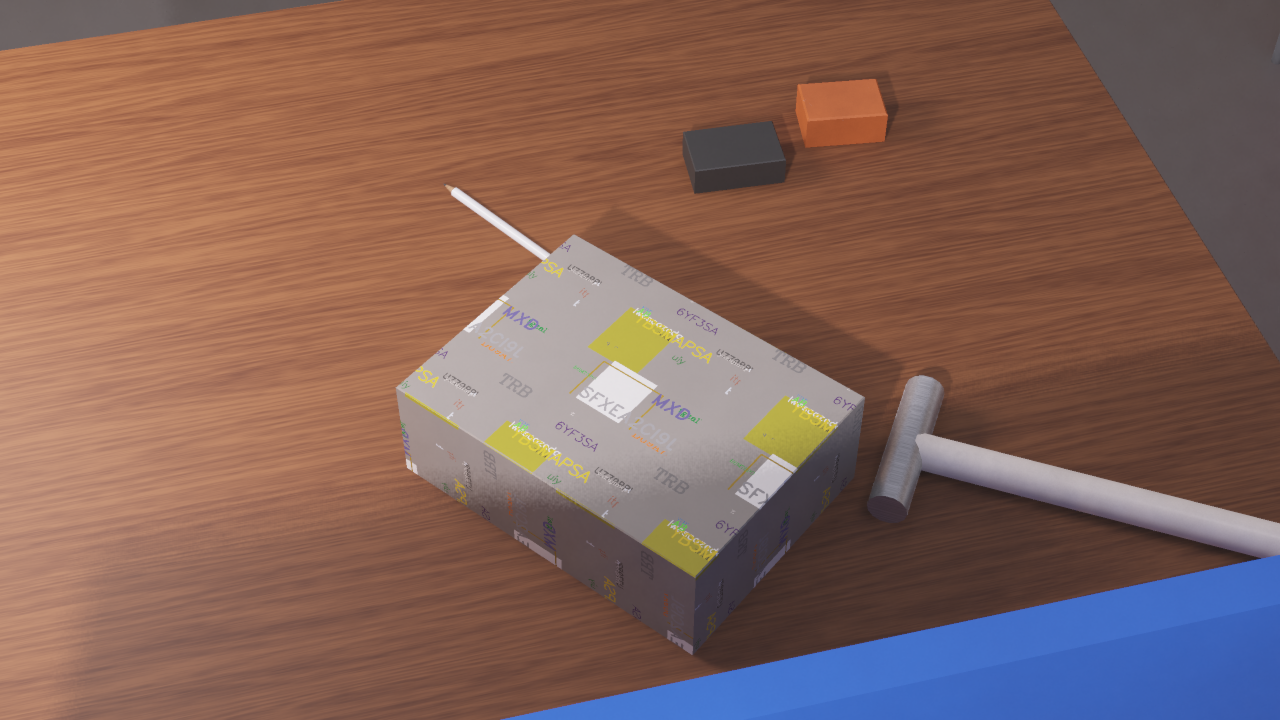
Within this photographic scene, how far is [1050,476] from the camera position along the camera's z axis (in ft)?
4.073

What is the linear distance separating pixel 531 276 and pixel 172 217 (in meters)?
0.326

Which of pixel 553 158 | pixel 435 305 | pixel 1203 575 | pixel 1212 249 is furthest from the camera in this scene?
pixel 1212 249

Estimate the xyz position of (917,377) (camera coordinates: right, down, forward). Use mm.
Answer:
(190, 12, 1300)

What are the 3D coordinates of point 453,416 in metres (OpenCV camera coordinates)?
(-0.118, 0.036, 1.199)

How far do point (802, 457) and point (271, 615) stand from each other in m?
0.348

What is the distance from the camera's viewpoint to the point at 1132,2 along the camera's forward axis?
10.071 ft

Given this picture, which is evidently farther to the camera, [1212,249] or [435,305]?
[1212,249]

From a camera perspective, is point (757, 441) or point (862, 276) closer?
point (757, 441)

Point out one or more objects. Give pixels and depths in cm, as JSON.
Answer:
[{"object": "hammer", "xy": [1043, 483], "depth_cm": 124.1}, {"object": "box", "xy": [631, 438], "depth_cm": 118.7}]

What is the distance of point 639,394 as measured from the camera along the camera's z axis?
1.211 metres

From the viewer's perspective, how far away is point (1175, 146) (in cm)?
283.6

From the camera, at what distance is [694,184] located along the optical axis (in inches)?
57.12

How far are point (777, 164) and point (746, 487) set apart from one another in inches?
14.57

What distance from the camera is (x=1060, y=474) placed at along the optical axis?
48.90 inches

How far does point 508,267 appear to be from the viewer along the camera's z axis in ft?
4.609

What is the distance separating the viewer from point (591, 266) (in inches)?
50.72

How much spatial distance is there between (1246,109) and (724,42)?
1.569 m
